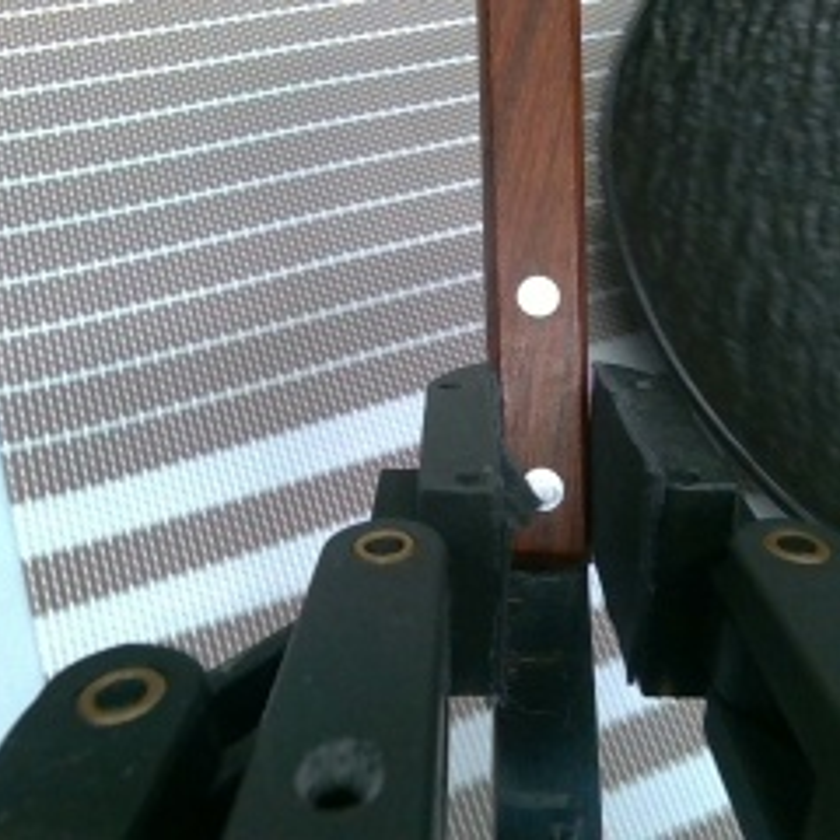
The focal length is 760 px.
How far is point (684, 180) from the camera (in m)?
0.180
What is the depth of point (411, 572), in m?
0.069
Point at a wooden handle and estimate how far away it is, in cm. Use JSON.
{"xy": [530, 246], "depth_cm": 9.6}
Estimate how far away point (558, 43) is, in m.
0.101
